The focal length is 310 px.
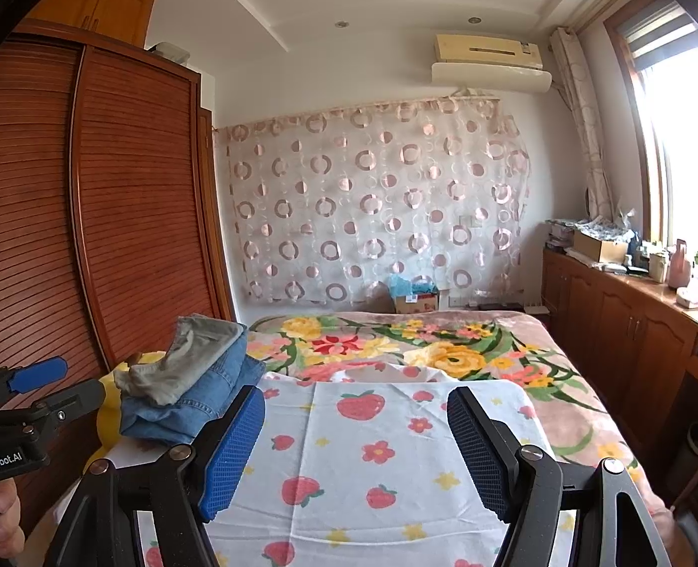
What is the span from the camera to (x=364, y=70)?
1.857 meters

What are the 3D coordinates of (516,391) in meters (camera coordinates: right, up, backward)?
(0.287, -0.178, -0.456)

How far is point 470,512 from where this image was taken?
0.822ft

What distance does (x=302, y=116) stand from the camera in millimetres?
2011

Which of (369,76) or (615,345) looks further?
(369,76)

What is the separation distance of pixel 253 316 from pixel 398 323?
4.625ft

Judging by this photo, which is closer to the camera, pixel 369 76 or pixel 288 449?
pixel 288 449

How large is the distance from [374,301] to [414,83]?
1594 mm

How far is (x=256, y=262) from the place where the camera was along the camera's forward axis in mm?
2319

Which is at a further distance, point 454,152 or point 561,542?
point 454,152

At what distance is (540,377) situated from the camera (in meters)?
0.840

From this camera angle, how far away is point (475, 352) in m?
1.101

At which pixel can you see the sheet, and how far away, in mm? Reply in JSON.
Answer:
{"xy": [372, 496], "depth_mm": 296}

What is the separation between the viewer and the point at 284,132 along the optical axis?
2.060 metres

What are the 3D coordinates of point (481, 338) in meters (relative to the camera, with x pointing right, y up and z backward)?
(0.549, -0.222, -1.203)

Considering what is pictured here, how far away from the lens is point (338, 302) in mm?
2255

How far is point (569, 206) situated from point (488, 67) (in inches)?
43.63

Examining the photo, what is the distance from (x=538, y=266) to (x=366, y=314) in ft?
4.400
